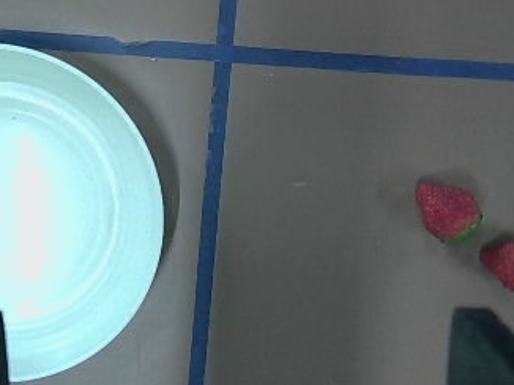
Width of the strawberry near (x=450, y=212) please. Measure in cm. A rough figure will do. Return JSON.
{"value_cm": 3}
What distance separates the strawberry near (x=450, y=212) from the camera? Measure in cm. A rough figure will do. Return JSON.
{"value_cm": 41}
